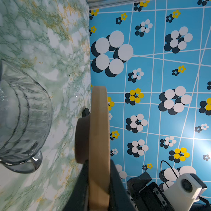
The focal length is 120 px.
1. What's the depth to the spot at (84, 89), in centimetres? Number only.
53.1
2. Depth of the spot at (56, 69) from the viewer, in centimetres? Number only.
30.9
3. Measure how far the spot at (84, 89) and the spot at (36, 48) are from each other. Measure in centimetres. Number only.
30.6
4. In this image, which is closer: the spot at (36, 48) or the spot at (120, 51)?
spot at (36, 48)
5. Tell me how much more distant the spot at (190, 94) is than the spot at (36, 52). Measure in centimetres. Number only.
36.8
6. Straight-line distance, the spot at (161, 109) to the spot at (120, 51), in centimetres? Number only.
35.3
